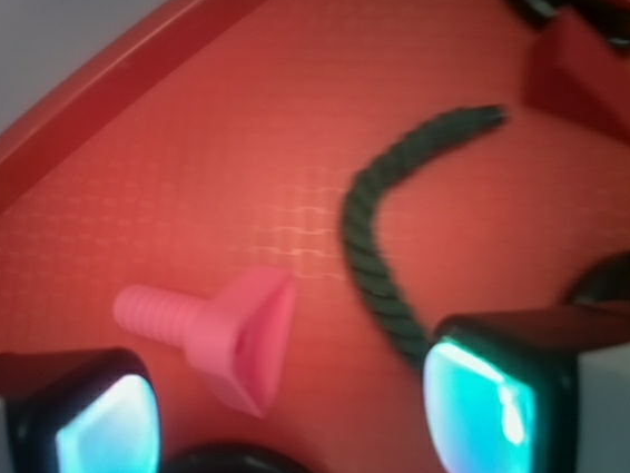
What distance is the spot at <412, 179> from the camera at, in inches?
5.6 in
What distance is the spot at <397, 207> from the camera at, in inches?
5.6 in
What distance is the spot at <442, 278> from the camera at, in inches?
5.4 in
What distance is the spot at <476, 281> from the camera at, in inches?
5.4 in
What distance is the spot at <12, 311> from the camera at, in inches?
5.3 in
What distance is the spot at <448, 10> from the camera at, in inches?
6.2 in
